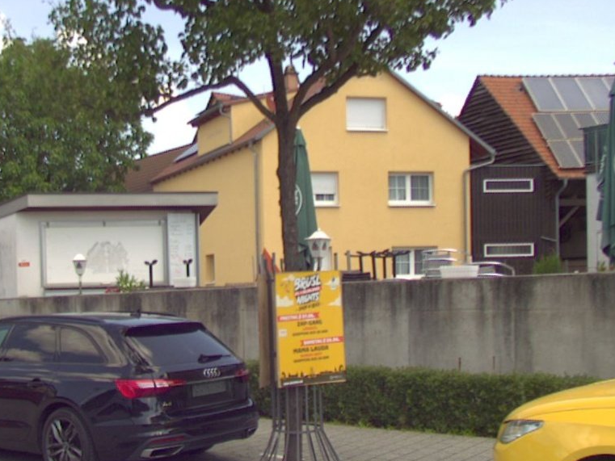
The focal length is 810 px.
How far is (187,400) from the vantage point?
6551 millimetres

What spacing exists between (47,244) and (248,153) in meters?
16.5

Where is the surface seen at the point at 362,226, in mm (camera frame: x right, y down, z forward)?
(1942, -116, 31249)

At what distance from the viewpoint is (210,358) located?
679cm

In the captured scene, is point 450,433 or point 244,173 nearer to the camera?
point 450,433

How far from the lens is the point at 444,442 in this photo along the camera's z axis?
8626 millimetres

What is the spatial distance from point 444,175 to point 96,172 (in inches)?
689

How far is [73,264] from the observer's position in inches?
533

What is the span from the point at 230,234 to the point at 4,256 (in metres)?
17.3

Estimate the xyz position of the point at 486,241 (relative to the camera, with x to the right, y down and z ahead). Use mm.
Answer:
(6733, 482, 33349)

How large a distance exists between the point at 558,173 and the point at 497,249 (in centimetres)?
360

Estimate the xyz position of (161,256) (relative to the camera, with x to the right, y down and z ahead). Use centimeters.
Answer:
(-285, 47, 1568)

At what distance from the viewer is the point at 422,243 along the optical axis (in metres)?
32.1

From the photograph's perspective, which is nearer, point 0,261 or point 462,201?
point 0,261

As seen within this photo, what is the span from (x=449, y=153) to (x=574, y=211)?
827 cm

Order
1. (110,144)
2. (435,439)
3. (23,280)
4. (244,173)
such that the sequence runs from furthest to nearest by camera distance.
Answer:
1. (110,144)
2. (244,173)
3. (23,280)
4. (435,439)

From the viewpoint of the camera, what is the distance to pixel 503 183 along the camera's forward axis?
3360 centimetres

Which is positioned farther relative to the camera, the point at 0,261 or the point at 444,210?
the point at 444,210

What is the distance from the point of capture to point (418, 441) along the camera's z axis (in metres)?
8.72

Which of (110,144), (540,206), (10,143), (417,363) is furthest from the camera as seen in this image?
(110,144)

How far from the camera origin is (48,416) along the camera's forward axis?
6.70 m

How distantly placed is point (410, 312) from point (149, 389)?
14.7 ft

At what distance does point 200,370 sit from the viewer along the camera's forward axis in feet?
21.6
